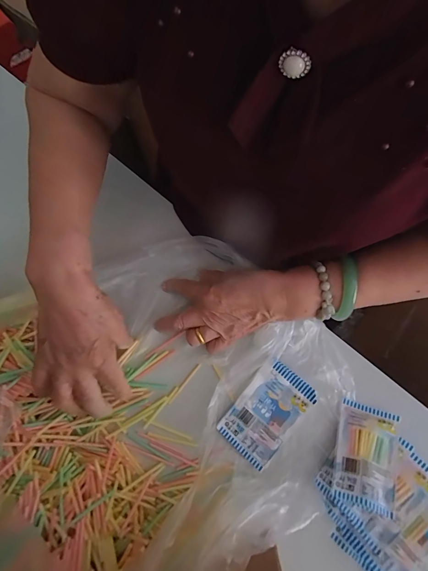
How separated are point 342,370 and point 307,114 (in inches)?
11.60

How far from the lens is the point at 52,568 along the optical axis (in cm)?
28.6

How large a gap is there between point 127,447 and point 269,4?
425 mm

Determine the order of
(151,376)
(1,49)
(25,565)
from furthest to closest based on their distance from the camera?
(1,49) > (151,376) > (25,565)

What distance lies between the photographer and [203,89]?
23.3 centimetres

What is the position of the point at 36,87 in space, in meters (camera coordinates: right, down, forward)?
(-0.190, -0.212, 0.331)

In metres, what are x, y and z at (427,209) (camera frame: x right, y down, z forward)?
(0.163, -0.058, 0.236)

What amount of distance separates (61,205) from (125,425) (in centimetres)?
26.1

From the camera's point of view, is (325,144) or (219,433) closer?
(325,144)

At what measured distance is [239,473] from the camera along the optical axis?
0.356 meters

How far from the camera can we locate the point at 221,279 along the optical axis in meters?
0.364

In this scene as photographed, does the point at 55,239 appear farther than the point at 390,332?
No

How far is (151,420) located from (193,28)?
1.244 feet

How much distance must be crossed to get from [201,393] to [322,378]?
14.7 cm

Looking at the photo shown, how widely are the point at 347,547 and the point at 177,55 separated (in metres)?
0.489

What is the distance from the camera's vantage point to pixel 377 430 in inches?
14.00

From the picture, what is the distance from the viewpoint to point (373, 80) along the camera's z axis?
185 mm

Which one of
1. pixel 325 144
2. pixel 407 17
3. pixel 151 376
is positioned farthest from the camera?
pixel 151 376

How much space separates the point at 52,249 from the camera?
0.300m

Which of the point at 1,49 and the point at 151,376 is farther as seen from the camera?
the point at 1,49

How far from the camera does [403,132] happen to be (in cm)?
19.5

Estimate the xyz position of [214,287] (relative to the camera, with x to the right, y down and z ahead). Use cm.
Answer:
(0.1, 0.2, 35.6)

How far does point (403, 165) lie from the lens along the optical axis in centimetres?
20.6
